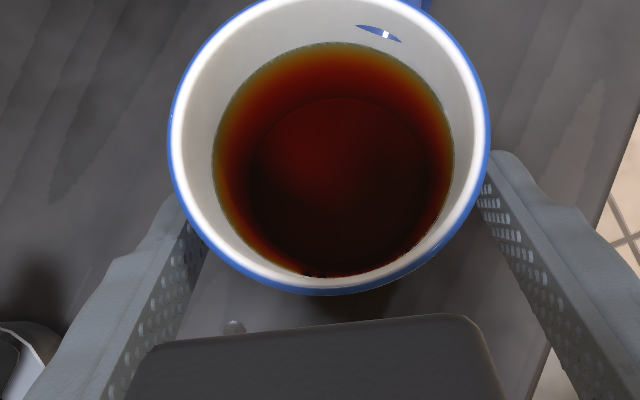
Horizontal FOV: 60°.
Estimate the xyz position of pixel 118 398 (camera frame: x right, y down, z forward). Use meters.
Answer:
(-0.036, 0.035, 0.099)

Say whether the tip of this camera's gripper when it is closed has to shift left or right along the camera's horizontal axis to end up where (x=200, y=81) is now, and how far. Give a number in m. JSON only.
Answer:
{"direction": "left", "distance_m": 0.037}

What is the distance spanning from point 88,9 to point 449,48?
187 millimetres

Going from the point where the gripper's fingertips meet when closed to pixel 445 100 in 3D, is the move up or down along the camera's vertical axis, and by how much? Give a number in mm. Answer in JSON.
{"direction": "up", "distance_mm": 27}

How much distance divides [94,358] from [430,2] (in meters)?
0.154

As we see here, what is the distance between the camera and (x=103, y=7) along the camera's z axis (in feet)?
0.830

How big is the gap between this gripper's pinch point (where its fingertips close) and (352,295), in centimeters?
6.8

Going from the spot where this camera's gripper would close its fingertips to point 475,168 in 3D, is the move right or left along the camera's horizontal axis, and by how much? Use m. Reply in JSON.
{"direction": "right", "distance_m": 0.031}

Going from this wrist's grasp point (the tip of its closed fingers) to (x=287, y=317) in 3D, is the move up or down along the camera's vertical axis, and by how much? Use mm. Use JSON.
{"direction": "down", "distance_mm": 49}

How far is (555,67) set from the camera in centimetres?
23.1

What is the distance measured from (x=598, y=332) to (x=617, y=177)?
0.932 m

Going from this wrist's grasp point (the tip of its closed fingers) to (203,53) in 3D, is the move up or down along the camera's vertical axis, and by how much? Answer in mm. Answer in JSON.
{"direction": "up", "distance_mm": 36}

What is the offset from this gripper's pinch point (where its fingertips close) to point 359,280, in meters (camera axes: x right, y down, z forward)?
(0.003, 0.020, -0.039)

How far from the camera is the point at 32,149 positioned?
244 mm

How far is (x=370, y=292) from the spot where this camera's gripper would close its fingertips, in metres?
0.068

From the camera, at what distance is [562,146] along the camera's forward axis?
0.226 m

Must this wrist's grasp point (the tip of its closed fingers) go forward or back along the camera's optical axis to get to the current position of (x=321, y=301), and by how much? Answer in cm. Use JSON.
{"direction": "forward", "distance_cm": 5.5}

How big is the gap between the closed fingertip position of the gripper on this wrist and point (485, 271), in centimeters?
8.5

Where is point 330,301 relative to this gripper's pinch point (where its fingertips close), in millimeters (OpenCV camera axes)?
(-2, 42, 55)

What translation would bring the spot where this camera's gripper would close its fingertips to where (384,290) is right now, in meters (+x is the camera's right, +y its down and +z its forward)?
(0.020, 0.038, 0.054)
